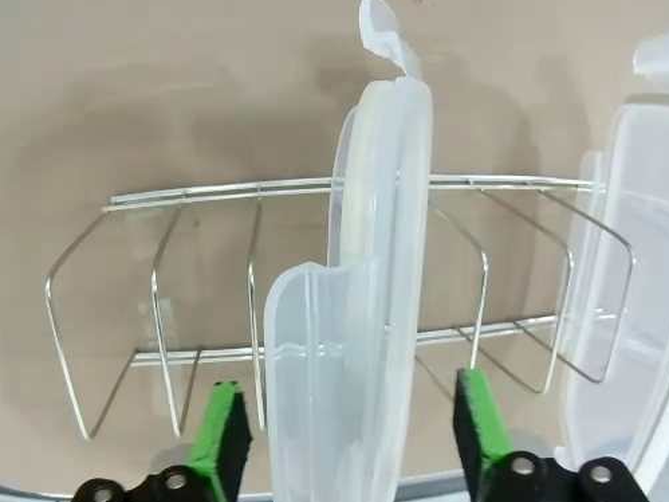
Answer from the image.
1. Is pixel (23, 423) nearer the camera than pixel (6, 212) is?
no
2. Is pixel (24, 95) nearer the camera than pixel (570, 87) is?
yes
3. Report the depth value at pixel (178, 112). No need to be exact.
Around 22cm.
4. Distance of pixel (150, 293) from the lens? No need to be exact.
Roughly 25cm from the viewpoint.
